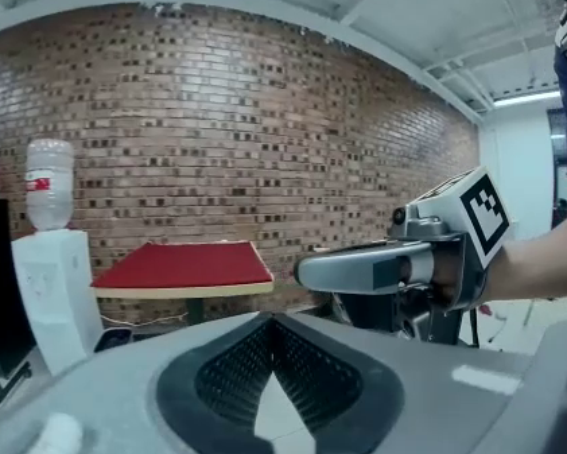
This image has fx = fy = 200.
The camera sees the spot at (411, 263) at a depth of 15.4 centimetres.
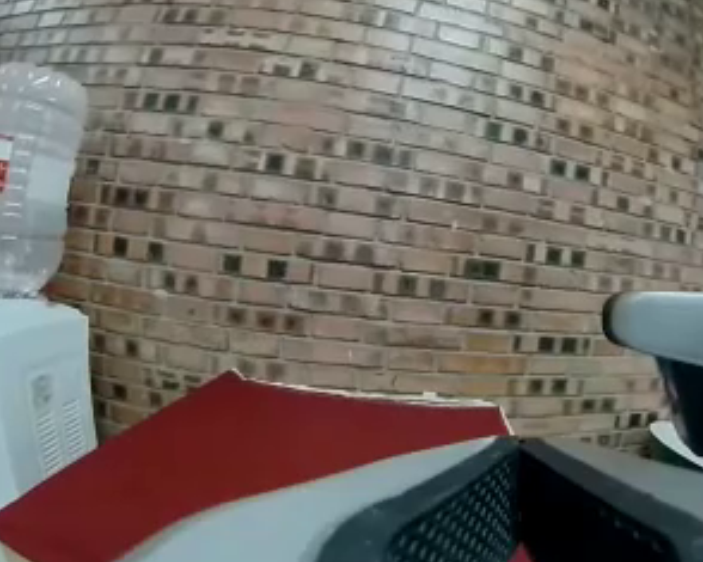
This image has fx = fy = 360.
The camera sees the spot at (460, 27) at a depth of 79.8 centimetres.
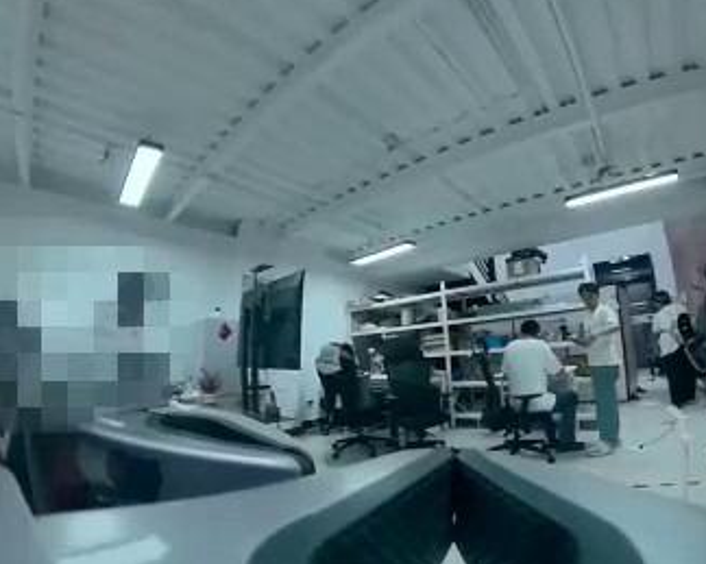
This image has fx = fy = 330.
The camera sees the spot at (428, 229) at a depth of 474.6 centimetres.
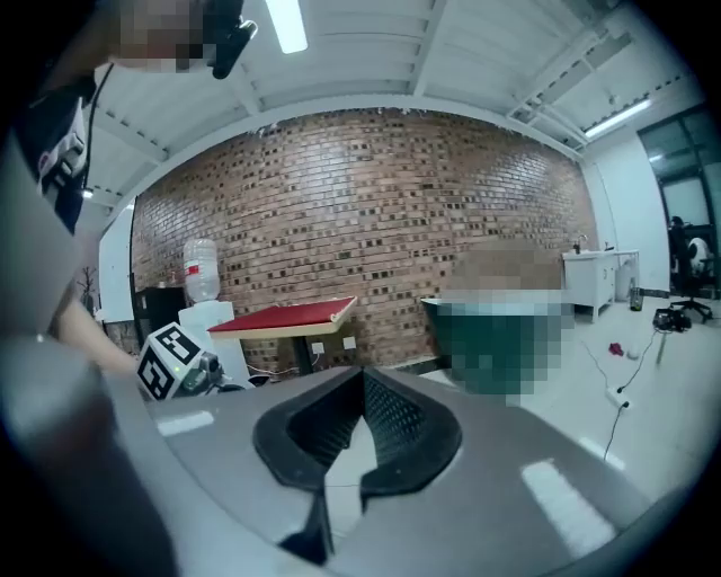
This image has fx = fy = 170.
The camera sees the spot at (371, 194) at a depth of 120.0 centimetres.
